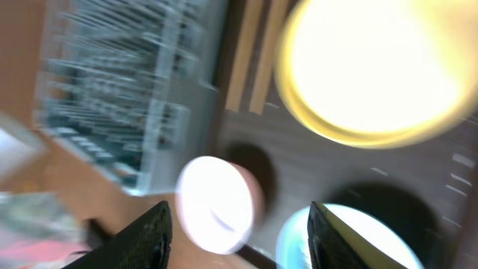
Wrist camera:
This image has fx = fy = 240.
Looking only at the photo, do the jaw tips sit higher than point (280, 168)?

no

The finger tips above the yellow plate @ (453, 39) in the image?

no

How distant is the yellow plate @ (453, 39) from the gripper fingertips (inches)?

9.6

